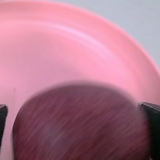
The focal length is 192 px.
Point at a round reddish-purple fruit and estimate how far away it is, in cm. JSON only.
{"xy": [78, 147], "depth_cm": 7.2}
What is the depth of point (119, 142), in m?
0.074
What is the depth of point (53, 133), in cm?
7.5
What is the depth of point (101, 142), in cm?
7.2
